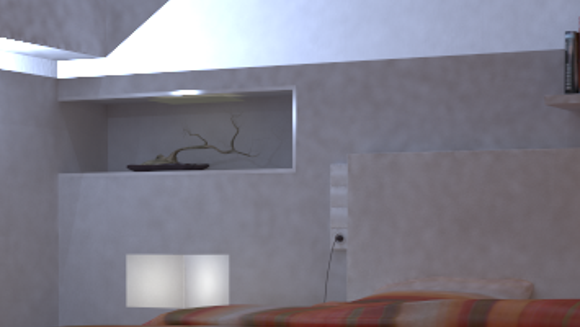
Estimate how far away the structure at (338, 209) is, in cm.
490.3
